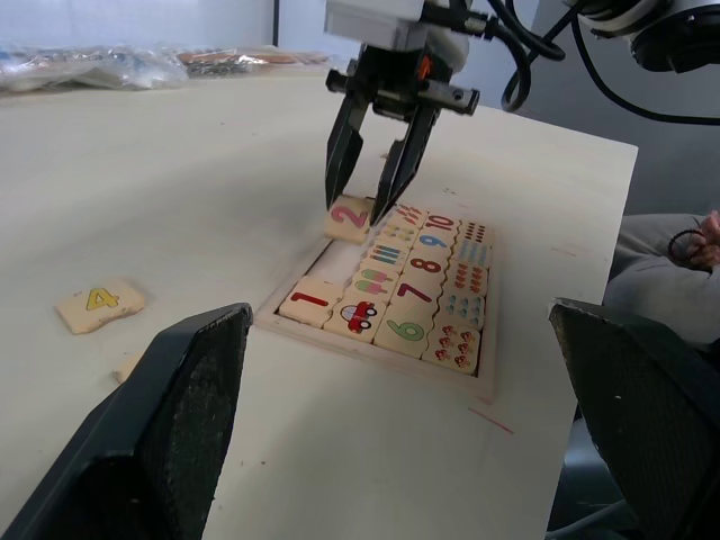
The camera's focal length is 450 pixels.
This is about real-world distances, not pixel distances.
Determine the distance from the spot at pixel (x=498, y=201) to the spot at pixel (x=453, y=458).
0.307 m or so.

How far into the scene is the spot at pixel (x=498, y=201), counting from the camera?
It's about 0.440 m away.

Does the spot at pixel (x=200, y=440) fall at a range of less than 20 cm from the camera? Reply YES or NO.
YES

